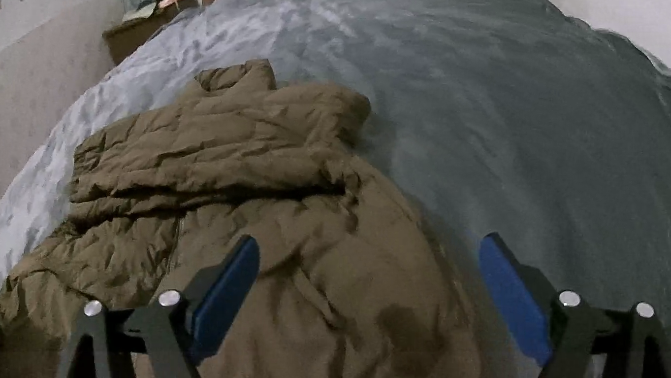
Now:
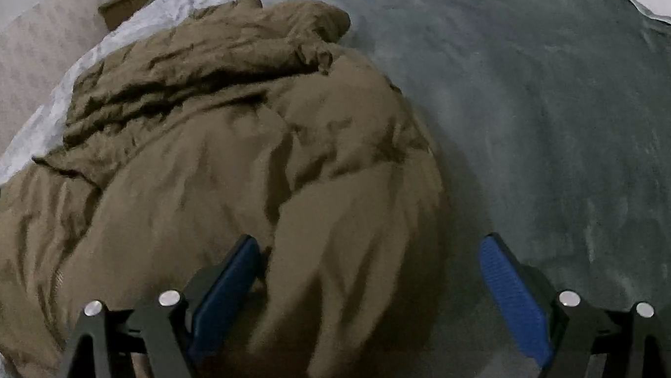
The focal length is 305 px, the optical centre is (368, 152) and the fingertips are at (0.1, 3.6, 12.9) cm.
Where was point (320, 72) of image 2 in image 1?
[348, 195]
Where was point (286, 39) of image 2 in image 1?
[308, 149]
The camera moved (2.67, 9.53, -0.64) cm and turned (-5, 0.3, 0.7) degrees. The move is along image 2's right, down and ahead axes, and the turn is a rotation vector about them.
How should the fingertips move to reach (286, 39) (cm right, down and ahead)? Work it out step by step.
Match in image 1: (308, 149)
Lens distortion: too large to triangulate
Depth ≈ 30.9 cm
Right of the camera ≈ -9.0 cm
Down from the camera ≈ -12.4 cm
Offset = (right, down, depth) − fingertips = (-9.0, -12.4, 30.9) − (0.1, 3.6, 12.9) = (-9.1, -16.0, 18.0) cm
Between the fingers? no
